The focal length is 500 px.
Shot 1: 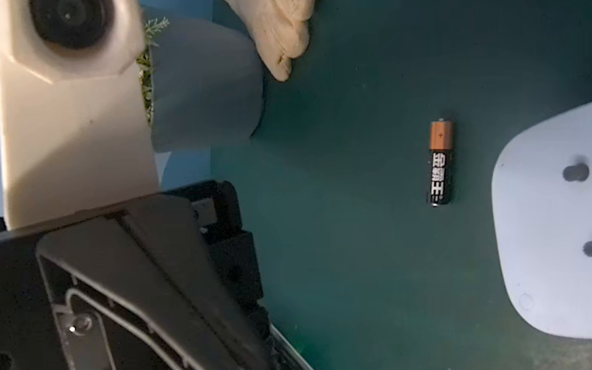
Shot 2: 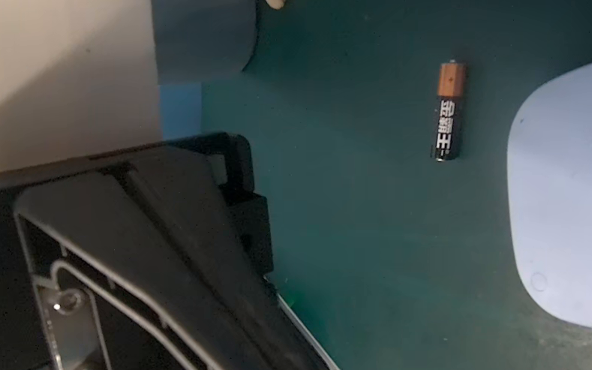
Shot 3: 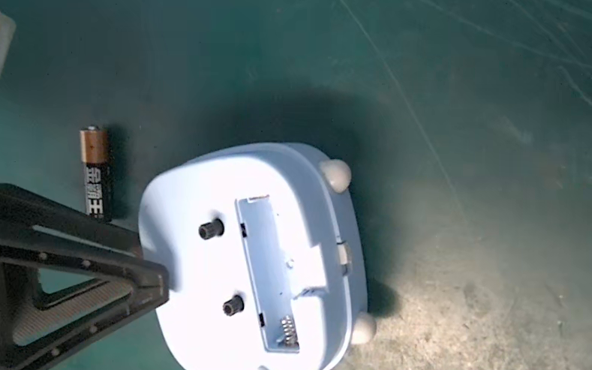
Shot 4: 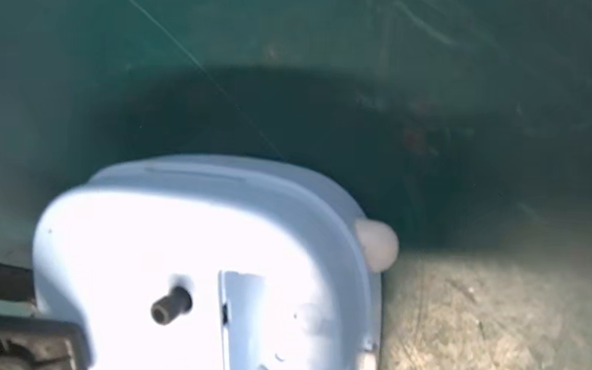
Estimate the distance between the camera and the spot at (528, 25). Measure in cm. 12
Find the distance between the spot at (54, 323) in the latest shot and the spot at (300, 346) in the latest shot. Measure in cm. 7
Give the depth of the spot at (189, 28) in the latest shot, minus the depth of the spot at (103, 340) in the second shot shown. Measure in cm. 4
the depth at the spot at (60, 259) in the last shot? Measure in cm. 13
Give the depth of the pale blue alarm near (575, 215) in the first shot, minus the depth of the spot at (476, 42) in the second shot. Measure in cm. -7
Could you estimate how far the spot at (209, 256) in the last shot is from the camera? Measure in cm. 12
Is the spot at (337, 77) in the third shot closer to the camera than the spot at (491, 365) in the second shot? Yep.
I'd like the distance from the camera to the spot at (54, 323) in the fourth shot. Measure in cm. 13
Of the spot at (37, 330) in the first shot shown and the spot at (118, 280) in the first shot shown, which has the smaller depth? spot at (118, 280) in the first shot shown
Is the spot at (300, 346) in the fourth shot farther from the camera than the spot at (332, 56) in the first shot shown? Nope.
